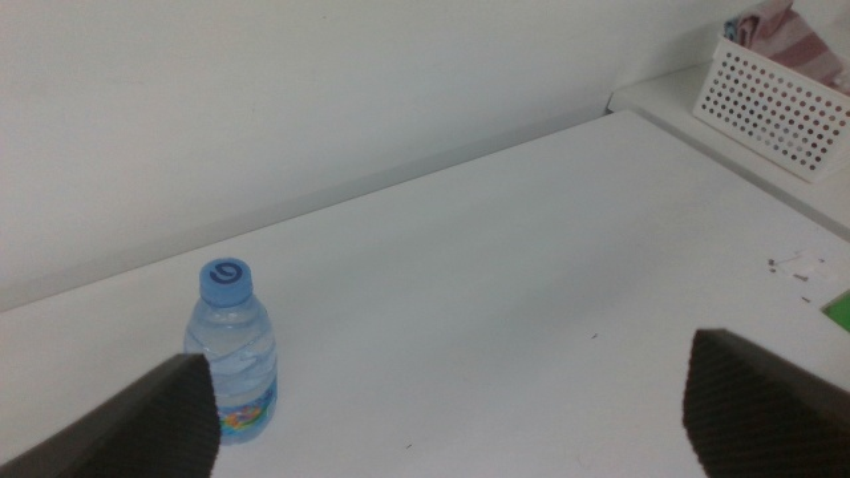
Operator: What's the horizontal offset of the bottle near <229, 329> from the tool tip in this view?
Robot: Should be 136 mm left.
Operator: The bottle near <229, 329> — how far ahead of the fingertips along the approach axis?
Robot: 256 mm or so.
